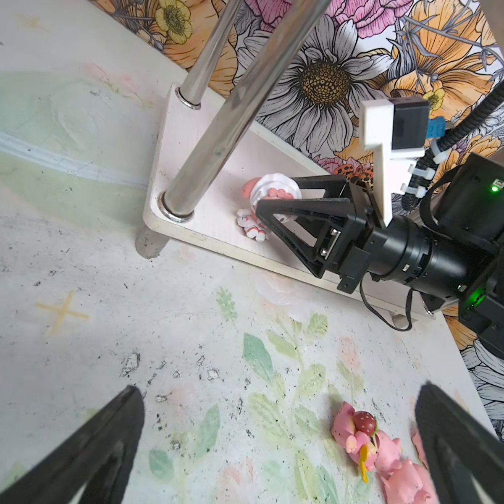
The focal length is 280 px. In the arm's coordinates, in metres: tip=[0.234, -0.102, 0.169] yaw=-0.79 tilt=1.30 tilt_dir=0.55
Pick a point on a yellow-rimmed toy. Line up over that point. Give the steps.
Yellow-rimmed toy: at (358, 431)
Going straight down, the gripper lands at: (121, 467)
Error right in the picture: about 0.212 m
Error up in the picture: about 0.038 m
Picture right, in the arm's axes = (cos(yaw), sin(yaw)) = (cos(-0.79), sin(-0.79)) = (0.704, -0.710)
Picture up, in the arm's axes = (-sin(yaw), cos(yaw)) = (0.710, 0.704)
Move = error right * picture right + error up * picture up = 0.212 * (0.704, -0.710) + 0.038 * (0.710, 0.704) = (0.176, -0.124) m
Target = tip + move = (0.234, -0.102) + (0.176, -0.124) = (0.410, -0.226) m
Distance to move = sqrt(0.176^2 + (-0.124)^2) = 0.215 m
Lined up to begin with (within 0.02 m)? 0.215 >= 0.02, so no
